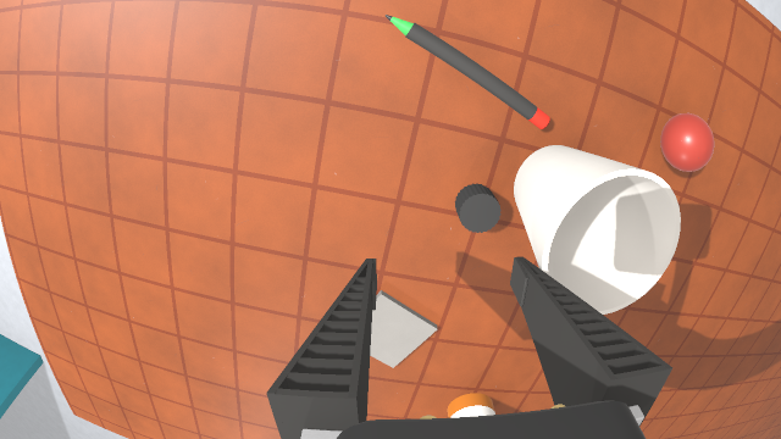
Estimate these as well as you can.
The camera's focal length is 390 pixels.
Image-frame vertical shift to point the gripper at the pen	Up.
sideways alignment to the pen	18mm right.
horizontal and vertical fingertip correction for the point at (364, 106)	42mm left, 70mm up.
